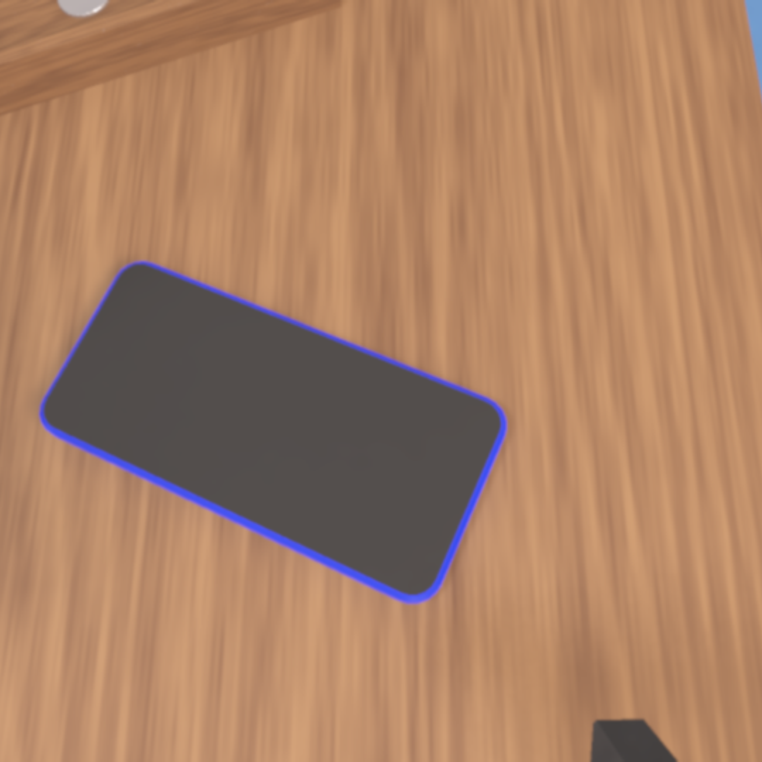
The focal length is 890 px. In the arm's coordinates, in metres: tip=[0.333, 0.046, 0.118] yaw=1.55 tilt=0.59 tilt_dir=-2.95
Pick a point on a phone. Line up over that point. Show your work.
Phone: pixel (278, 428)
Spot straight below the gripper: (336, 736)
Gap right in the picture ≈ -0.016 m
Gap up in the picture ≈ 0.103 m
Picture right, in the arm's axes = (cos(yaw), sin(yaw)) = (cos(1.55), sin(1.55)) = (0.021, 1.000)
Picture up, in the arm's axes = (-sin(yaw), cos(yaw)) = (-1.000, 0.021)
Move = gap right · picture right + gap up · picture up = -0.016 · (0.021, 1.000) + 0.103 · (-1.000, 0.021) = (-0.103, -0.014) m
New position = tip + move = (0.333, 0.046) + (-0.103, -0.014) = (0.230, 0.032) m
Distance to move = √((-0.103)² + (-0.014)²) = 0.104 m
Lined up to begin with (within 0.02 m)? 0.104 ≥ 0.02, so no
